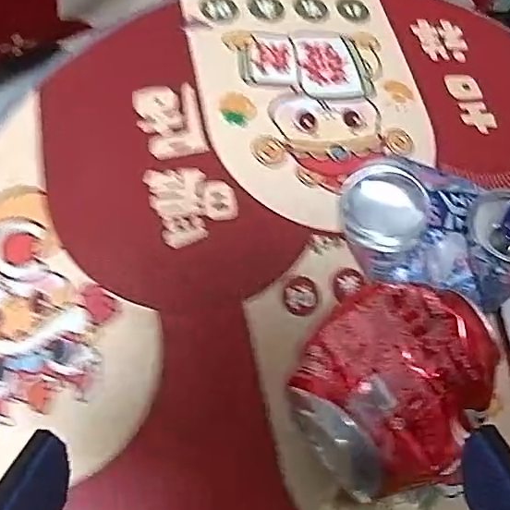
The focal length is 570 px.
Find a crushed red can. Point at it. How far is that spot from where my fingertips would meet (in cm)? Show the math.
Where the fingertips would meet: at (260, 425), depth ≈ 13.1 cm
Crushed red can: at (391, 394), depth ≈ 25.6 cm
Ahead = object depth − fingertip depth = 25.6 − 13.1 = 12.5 cm
Right of the fingertips ≈ 6.0 cm
Down from the fingertips ≈ 2.0 cm
Total distance = √(ahead² + right² + down²) = √(12.5² + 6.0² + 2.0²) = 14.0 cm
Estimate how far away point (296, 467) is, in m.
0.267
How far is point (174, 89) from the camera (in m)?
0.315
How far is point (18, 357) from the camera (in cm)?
25.2
